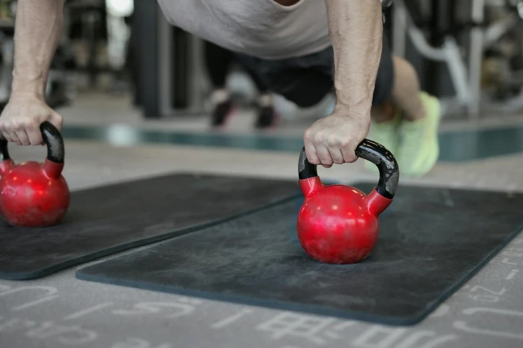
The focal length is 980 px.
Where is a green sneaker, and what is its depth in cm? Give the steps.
Position in the image: (419, 140)
Edge pixels: (410, 176), (431, 96)
Size in the image = √((431 - 410)² + (176 - 96)²) = 83 px
Actual size ≈ 21.2 cm
Depth = focal length × actual size / size in the image = 980 × 21.2 / 83 = 250.3 cm
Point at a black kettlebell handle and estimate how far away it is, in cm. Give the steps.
Position in the image: (369, 155)
Edge pixels: (299, 161), (398, 169)
Size in the image = √((398 - 299)² + (169 - 161)²) = 99 px
Actual size ≈ 16.3 cm
Depth = focal length × actual size / size in the image = 980 × 16.3 / 99 = 161.4 cm
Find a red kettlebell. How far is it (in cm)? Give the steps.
Position in the image: (344, 210)
Edge pixels: (312, 257), (384, 148)
Size in the image = √((384 - 312)² + (257 - 148)²) = 131 px
Actual size ≈ 21.6 cm
Depth = focal length × actual size / size in the image = 980 × 21.6 / 131 = 161.6 cm
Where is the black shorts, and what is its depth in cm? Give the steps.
Position in the image: (314, 76)
Edge pixels: (240, 62), (393, 77)
Size in the image = √((393 - 240)² + (77 - 62)²) = 154 px
Actual size ≈ 33.8 cm
Depth = focal length × actual size / size in the image = 980 × 33.8 / 154 = 215.1 cm
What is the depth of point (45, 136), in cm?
178.9
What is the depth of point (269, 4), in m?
1.778
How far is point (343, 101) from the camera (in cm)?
162.3
